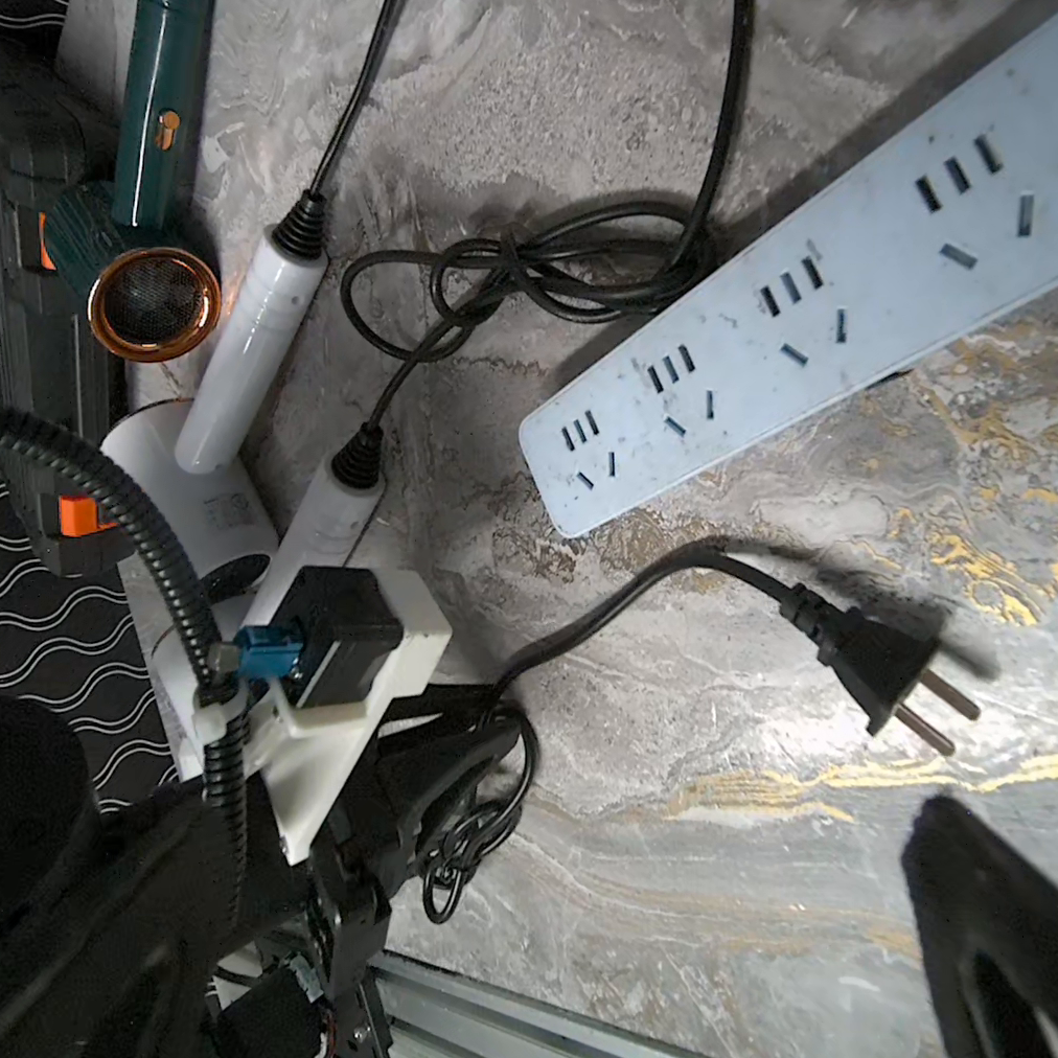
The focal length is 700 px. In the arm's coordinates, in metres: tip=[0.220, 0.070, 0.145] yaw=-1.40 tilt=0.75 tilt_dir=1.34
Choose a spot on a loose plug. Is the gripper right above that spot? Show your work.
Loose plug: pixel (884, 670)
Spot straight below the gripper: (899, 560)
Error right in the picture ≈ 0.001 m
Error up in the picture ≈ -0.028 m
Picture right, in the arm's axes = (cos(yaw), sin(yaw)) = (cos(-1.40), sin(-1.40)) = (0.170, -0.985)
Picture up, in the arm's axes = (-sin(yaw), cos(yaw)) = (0.985, 0.170)
Move = error right * picture right + error up * picture up = 0.001 * (0.170, -0.985) + (-0.028) * (0.985, 0.170) = (-0.027, -0.006) m
Target = tip + move = (0.220, 0.070) + (-0.027, -0.006) = (0.193, 0.064) m
Length of the move = sqrt((-0.027)^2 + (-0.006)^2) = 0.028 m
Lined up (within 0.02 m)? 0.028 >= 0.02, so no
